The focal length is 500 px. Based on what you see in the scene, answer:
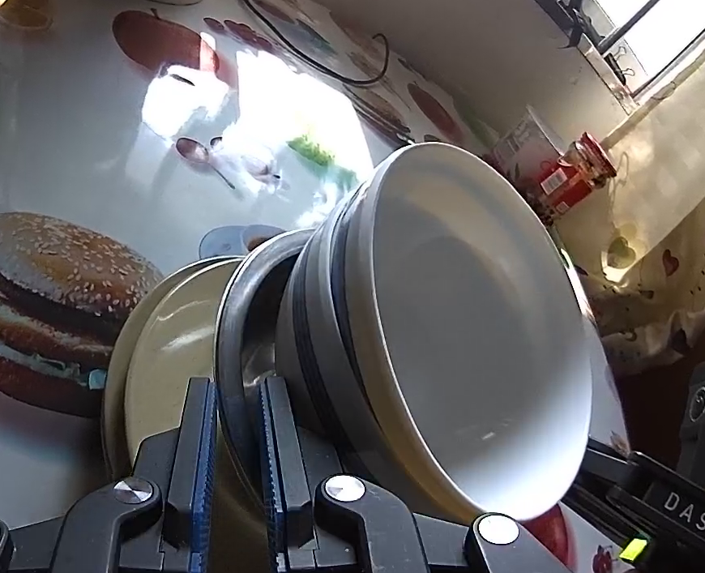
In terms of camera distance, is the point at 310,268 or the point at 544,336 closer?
the point at 310,268

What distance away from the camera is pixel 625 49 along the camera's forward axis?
70.8 centimetres

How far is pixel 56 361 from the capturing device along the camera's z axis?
0.154 meters

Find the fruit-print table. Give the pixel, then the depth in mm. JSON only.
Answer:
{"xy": [43, 144], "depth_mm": 190}

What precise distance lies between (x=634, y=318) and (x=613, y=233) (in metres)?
0.180

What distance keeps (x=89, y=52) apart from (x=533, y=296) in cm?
26.7

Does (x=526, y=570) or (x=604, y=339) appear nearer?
(x=526, y=570)

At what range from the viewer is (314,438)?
0.095 meters

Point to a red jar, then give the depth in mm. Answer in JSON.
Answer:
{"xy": [582, 168], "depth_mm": 538}

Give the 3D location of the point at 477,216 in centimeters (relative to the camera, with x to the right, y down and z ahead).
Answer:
(4.4, -2.3, 16.7)

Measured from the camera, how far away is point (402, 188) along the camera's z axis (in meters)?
0.148

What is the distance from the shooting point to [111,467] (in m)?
0.136

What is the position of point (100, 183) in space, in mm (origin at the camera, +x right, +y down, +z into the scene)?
(-114, -48, 204)

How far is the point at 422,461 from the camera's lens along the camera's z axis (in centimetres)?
9.9

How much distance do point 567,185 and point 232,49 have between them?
0.412 metres

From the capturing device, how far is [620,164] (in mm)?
700

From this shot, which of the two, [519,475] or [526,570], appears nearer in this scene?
[526,570]

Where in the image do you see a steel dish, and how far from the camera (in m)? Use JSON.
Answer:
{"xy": [249, 314], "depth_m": 0.130}

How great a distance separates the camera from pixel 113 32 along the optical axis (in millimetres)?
264

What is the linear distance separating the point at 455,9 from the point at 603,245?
41.8 centimetres
